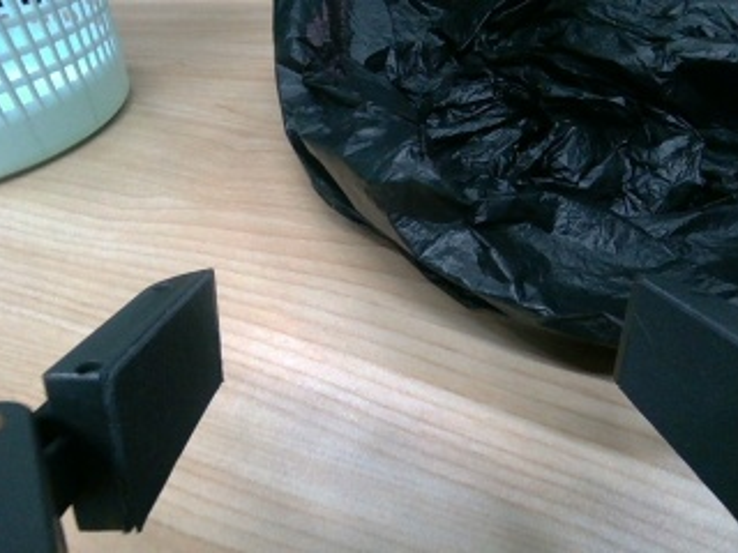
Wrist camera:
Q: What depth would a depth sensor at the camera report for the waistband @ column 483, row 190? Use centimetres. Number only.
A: not in this picture
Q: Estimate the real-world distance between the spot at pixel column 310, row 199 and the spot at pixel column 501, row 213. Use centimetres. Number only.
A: 9.3
